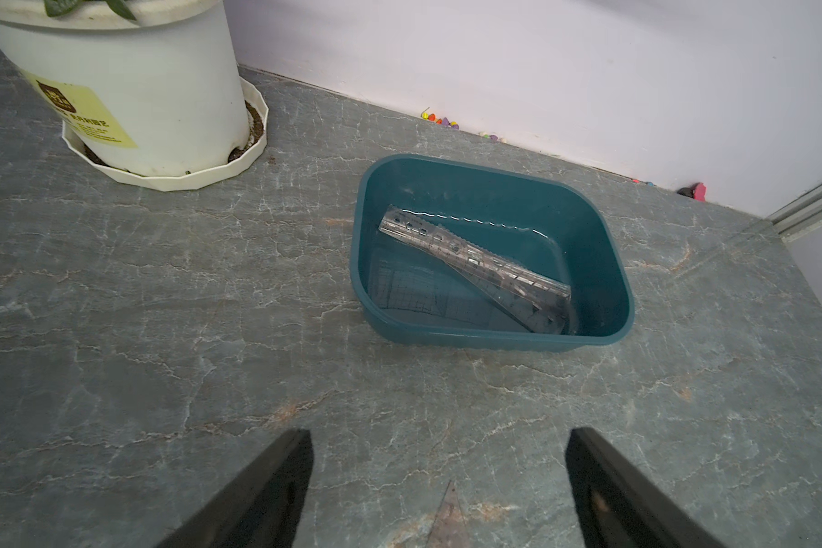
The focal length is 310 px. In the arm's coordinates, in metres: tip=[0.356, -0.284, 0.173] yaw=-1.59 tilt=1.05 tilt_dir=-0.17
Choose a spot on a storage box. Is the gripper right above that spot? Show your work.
Storage box: pixel (604, 284)
Spot straight below the gripper: (376, 463)
Gap right in the picture ~ 0.200 m
Gap up in the picture ~ 0.141 m
Picture right, in the arm's axes = (cos(yaw), sin(yaw)) = (cos(-1.59), sin(-1.59)) = (-0.019, -1.000)
Picture up, in the arm's axes = (-sin(yaw), cos(yaw)) = (1.000, -0.019)
Move = gap right * picture right + gap up * picture up = 0.200 * (-0.019, -1.000) + 0.141 * (1.000, -0.019) = (0.137, -0.203) m
Target = tip + move = (0.356, -0.284) + (0.137, -0.203) = (0.493, -0.487) m
Length of the move = sqrt(0.137**2 + (-0.203)**2) = 0.245 m
Lined up (within 0.02 m)? 0.245 >= 0.02, so no
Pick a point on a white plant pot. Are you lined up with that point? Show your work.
White plant pot: pixel (148, 90)
Spot straight below the gripper: (376, 463)
Gap right in the picture ~ -0.193 m
Gap up in the picture ~ 0.211 m
Picture right, in the arm's axes = (cos(yaw), sin(yaw)) = (cos(-1.59), sin(-1.59)) = (-0.019, -1.000)
Picture up, in the arm's axes = (-sin(yaw), cos(yaw)) = (1.000, -0.019)
Move = gap right * picture right + gap up * picture up = -0.193 * (-0.019, -1.000) + 0.211 * (1.000, -0.019) = (0.215, 0.189) m
Target = tip + move = (0.356, -0.284) + (0.215, 0.189) = (0.571, -0.095) m
Length of the move = sqrt(0.215**2 + 0.189**2) = 0.286 m
Lined up (within 0.02 m)? 0.286 >= 0.02, so no
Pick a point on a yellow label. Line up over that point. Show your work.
Yellow label: pixel (82, 113)
Spot straight below the gripper: (376, 463)
Gap right in the picture ~ -0.239 m
Gap up in the picture ~ 0.200 m
Picture right, in the arm's axes = (cos(yaw), sin(yaw)) = (cos(-1.59), sin(-1.59)) = (-0.019, -1.000)
Picture up, in the arm's axes = (-sin(yaw), cos(yaw)) = (1.000, -0.019)
Move = gap right * picture right + gap up * picture up = -0.239 * (-0.019, -1.000) + 0.200 * (1.000, -0.019) = (0.205, 0.235) m
Target = tip + move = (0.356, -0.284) + (0.205, 0.235) = (0.561, -0.049) m
Length of the move = sqrt(0.205**2 + 0.235**2) = 0.312 m
Already lined up (within 0.02 m)? 0.312 >= 0.02, so no
